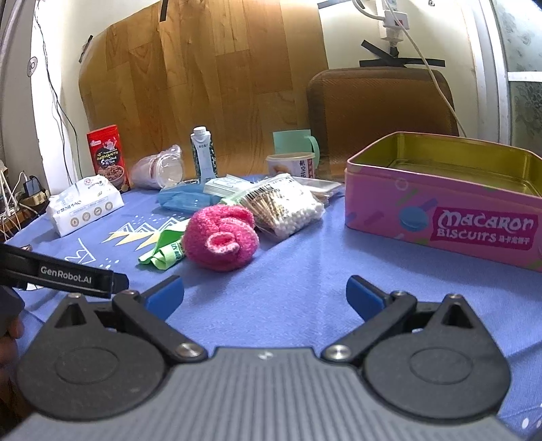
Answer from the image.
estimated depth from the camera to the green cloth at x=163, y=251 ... 23 centimeters
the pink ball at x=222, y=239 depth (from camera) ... 19 centimeters
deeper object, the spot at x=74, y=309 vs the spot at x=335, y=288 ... the spot at x=335, y=288
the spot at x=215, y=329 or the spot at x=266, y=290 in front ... the spot at x=215, y=329
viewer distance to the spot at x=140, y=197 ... 49 centimeters
